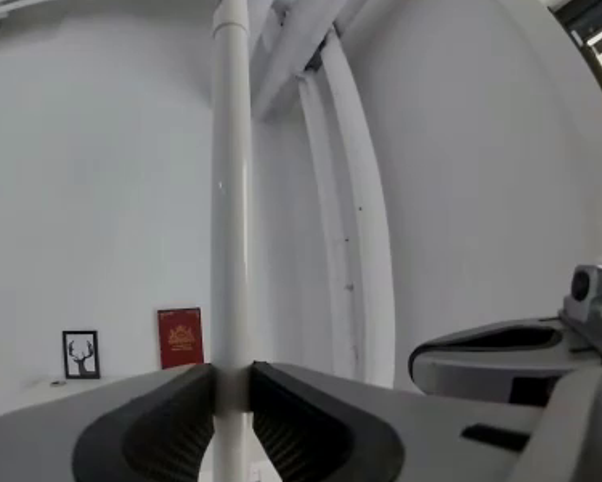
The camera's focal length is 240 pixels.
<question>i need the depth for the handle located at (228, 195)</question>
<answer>about 9.8 centimetres</answer>
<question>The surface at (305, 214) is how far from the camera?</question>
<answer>about 123.5 centimetres</answer>
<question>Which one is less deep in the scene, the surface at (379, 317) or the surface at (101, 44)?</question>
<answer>the surface at (379, 317)</answer>
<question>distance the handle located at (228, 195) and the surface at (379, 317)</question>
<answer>about 70.3 centimetres</answer>
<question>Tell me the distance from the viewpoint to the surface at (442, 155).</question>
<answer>about 74.1 centimetres</answer>
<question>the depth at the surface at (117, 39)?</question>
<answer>about 87.8 centimetres</answer>
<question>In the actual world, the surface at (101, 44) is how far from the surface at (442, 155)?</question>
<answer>about 174.1 centimetres</answer>
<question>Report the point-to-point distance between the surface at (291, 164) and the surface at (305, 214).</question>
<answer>about 27.2 centimetres</answer>
